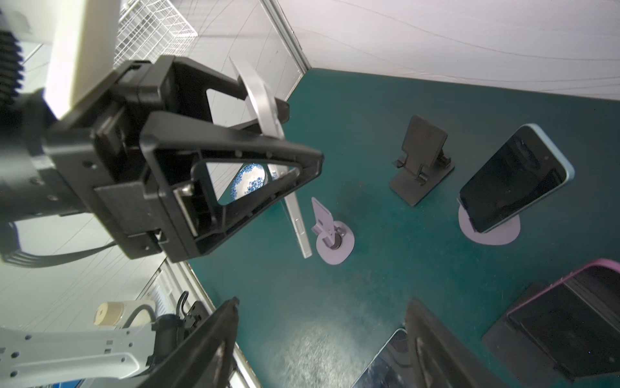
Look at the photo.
The range from the camera to the silver phone at <260, 97> is 0.10 meters.
From the green mat at <386, 94> to the silver phone at <260, 97> it is 0.56 meters.
From the look of it, the green mat at <386, 94> is 0.58 meters from the camera.
Relative to the camera, point <529, 256> sits at a depth of 0.32 meters.
The small lilac stand at <330, 235> and point <261, 68> differ in depth, and the closer of them is the small lilac stand at <330, 235>.
Of point <91, 298> and point <385, 275>, the one with the larger depth is point <91, 298>.
